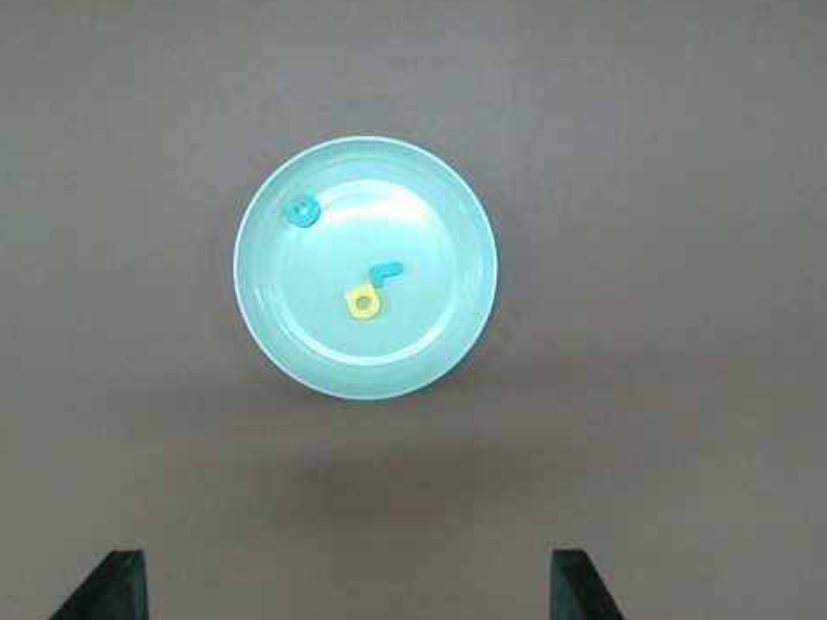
Q1. need width of the plate seen at (359, 209)
Give it in centimetres.
A1. 19.8 cm

Q2. Could you estimate how far the plate seen at (359, 209) is from the camera (centimetres)?
A2. 52.9 cm

